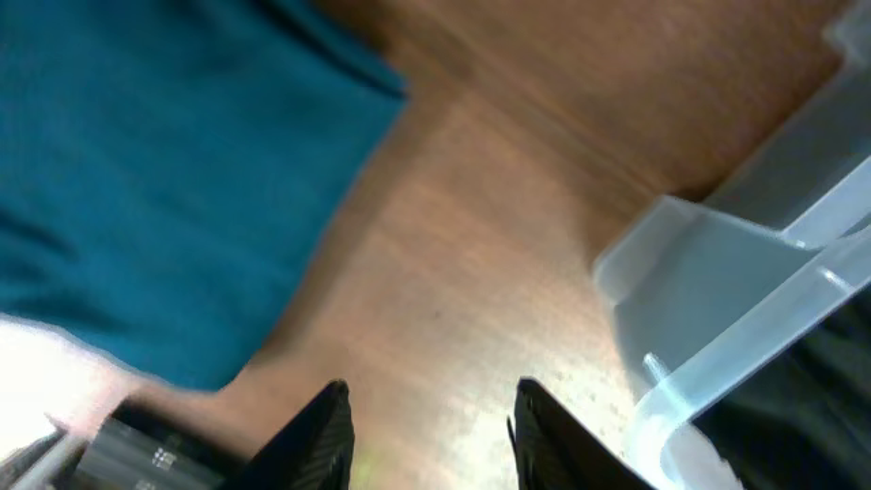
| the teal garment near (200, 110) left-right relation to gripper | left |
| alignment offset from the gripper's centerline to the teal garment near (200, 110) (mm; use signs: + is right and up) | [-107, 40] |
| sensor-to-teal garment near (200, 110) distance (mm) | 199 |
